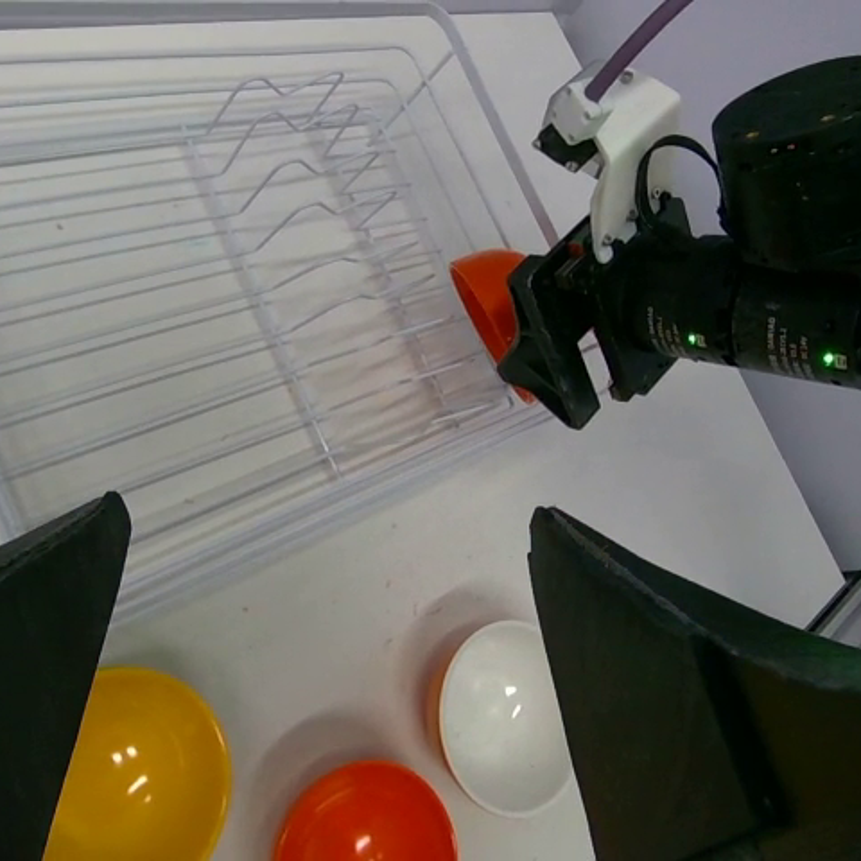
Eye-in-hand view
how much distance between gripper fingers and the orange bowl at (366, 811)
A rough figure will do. 326 mm
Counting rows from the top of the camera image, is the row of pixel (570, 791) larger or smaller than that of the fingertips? Larger
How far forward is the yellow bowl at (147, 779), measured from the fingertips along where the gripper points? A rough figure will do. 10 mm
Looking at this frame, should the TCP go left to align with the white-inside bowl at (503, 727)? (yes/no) No
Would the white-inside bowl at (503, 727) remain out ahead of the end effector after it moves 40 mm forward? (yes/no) Yes
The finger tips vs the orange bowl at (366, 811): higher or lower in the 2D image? Higher
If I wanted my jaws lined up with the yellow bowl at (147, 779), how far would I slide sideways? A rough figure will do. 101 mm to the left
